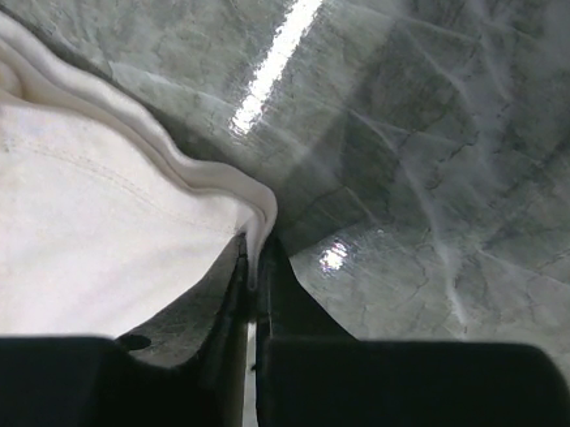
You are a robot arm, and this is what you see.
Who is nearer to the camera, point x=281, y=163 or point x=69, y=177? Point x=281, y=163.
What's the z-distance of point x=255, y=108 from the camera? About 121 mm.
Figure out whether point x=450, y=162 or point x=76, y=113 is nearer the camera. Point x=450, y=162.
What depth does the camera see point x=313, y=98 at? About 113 mm.
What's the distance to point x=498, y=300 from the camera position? About 132 mm.
